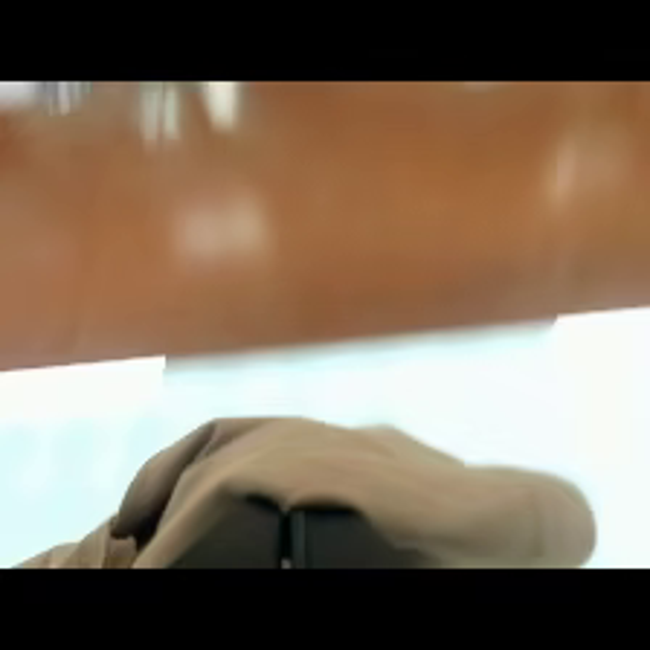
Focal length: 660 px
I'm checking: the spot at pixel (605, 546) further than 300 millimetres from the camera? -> yes
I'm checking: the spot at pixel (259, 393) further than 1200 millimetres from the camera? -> no
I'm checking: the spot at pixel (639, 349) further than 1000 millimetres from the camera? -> no
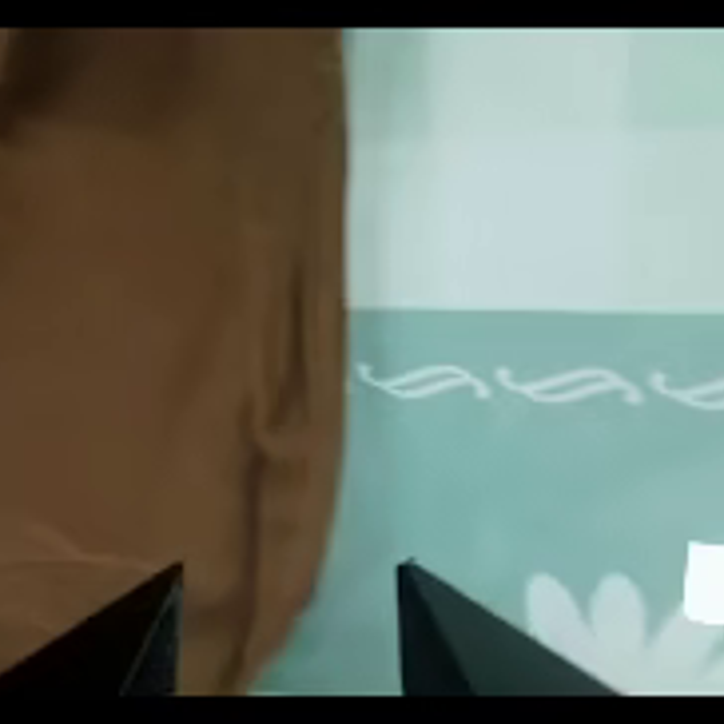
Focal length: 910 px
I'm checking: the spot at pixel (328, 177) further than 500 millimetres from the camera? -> no
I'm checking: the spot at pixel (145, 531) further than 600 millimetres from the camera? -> no
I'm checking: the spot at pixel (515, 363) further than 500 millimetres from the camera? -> no
